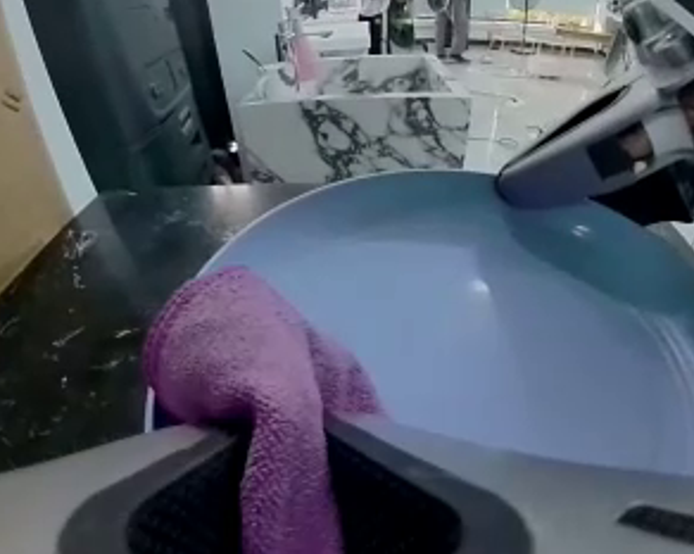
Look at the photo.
1. Checking: how far is the point at (314, 500) from my camera right now (inches)?
about 3.4 inches
2. How much further away from here is the point at (141, 364) than the point at (424, 490) (inches)?
about 3.6 inches
3. What's the depth to the point at (500, 222) (inches)?
about 8.6 inches
4. Given the point at (58, 46) and the point at (162, 353), return the one closer to the camera.
the point at (162, 353)
